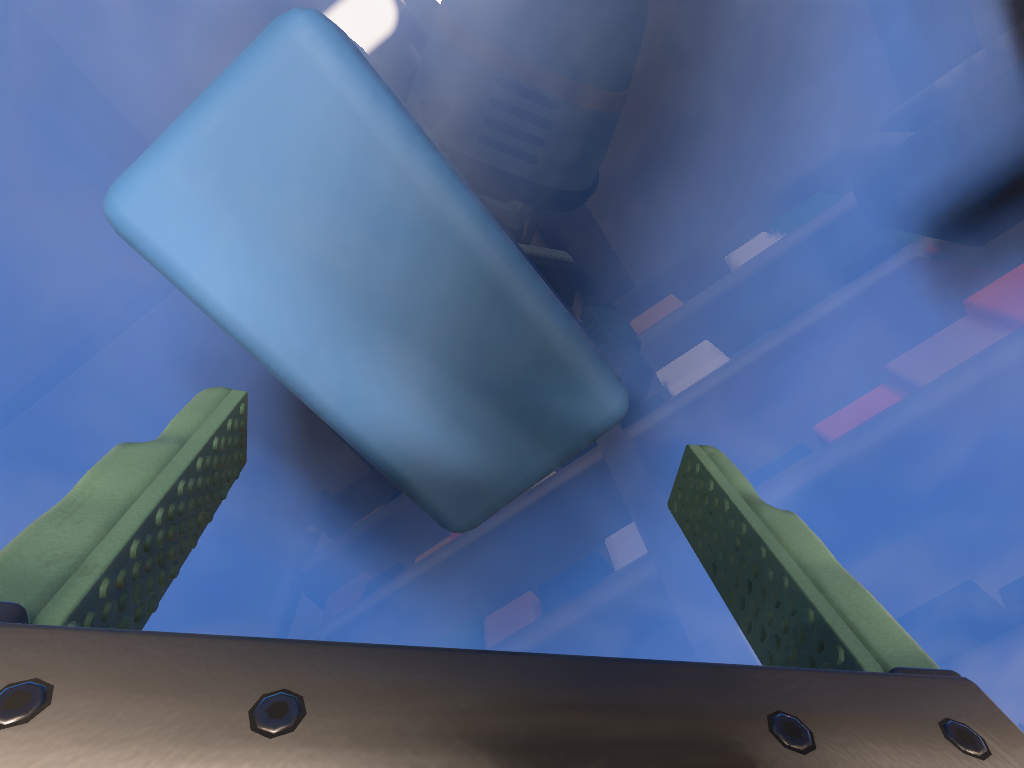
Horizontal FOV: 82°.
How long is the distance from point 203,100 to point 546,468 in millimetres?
112

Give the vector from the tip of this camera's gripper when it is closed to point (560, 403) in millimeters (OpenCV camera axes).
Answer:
(22, -13, -4)

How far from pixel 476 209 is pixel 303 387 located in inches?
2.30

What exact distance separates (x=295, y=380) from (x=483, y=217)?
0.191 feet

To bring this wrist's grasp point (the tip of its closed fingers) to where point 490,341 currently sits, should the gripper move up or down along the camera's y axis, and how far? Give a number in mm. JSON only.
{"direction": "up", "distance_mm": 28}

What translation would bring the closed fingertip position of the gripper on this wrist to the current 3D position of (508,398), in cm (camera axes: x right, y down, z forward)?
(0.9, -1.4, -0.6)

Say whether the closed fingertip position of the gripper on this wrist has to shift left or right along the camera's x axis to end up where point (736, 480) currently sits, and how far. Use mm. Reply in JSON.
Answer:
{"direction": "right", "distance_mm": 63}

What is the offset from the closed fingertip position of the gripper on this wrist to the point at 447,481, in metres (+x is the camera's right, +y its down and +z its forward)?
(-0.007, 0.008, 0.002)

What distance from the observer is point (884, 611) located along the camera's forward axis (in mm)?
103

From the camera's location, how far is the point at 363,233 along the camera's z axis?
0.127 meters

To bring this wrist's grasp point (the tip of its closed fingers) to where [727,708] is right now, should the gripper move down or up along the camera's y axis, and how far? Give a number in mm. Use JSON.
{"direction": "down", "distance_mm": 16}

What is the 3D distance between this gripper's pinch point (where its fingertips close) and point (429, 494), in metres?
0.017

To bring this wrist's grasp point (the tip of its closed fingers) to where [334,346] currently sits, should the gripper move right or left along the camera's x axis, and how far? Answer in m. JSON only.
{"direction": "left", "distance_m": 0.031}

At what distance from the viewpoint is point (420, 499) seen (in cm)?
15.6

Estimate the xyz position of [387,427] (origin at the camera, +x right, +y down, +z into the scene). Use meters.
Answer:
(-0.031, 0.011, 0.146)

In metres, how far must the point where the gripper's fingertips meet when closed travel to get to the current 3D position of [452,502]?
0.016

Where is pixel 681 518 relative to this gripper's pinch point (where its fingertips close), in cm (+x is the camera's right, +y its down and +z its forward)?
(5.4, 1.8, 0.2)

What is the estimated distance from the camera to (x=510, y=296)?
13.6 cm

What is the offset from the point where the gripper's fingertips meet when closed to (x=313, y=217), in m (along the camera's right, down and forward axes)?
(-0.032, -0.053, -0.027)

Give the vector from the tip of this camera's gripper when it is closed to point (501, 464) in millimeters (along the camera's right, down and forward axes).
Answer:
(7, 3, 2)
